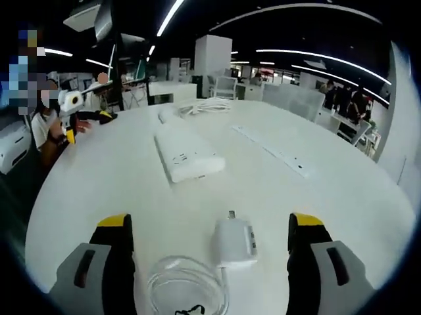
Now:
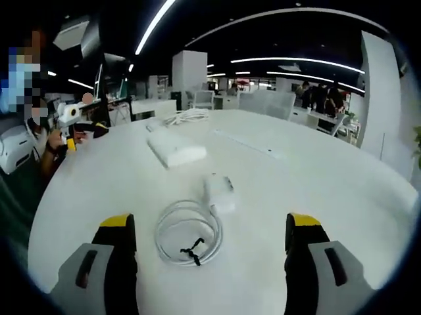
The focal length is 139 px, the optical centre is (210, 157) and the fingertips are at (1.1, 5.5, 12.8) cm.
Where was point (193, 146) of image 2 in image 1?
[208, 156]
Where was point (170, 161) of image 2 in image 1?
[177, 176]
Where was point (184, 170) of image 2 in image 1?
[195, 186]
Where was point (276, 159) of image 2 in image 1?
[305, 179]
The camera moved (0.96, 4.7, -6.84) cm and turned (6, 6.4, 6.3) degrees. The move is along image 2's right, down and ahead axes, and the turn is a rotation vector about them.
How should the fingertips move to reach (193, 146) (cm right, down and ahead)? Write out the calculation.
Match in image 1: (208, 156)
Lens distortion: small
Corrected for the turn = (208, 156) rotated by (-6, -6.4, -6.3) degrees = (193, 172)
Shift in y = 172 - 146 = 26 px
Pixels from centre = 172 - 157 = 15 px
Depth = (focal length * move down - pixels from centre * move ahead) / shift = (139 * 4.7 - 15 * (-6.84)) / 26 = (653.3 - (-102.6)) / 26 = 755.9 / 26 = 29.1 cm
Right of the camera ≈ -3.7 cm
Down from the camera ≈ -2.2 cm
Offset = (right, down, depth) - fingertips = (-3.7, -2.2, 29.1) - (1.1, 5.5, 12.8) = (-4.8, -7.7, 16.3) cm
Between the fingers? no
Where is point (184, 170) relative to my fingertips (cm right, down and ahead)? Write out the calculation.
Match in image 1: (195, 186)
Lens distortion: small
Corrected for the turn = (195, 186) rotated by (-6, -6.4, -6.3) degrees = (183, 205)
Shift in y = 205 - 170 = 35 px
Pixels from centre = 205 - 157 = 48 px
Depth = (focal length * move down - pixels from centre * move ahead) / shift = (139 * 4.7 - 48 * (-6.84)) / 35 = (653.3 - (-328.32)) / 35 = 981.62 / 35 = 28.0 cm
Right of the camera ≈ -5.4 cm
Down from the camera ≈ 2.8 cm
Offset = (right, down, depth) - fingertips = (-5.4, 2.8, 28.0) - (1.1, 5.5, 12.8) = (-6.5, -2.7, 15.2) cm
Between the fingers? no
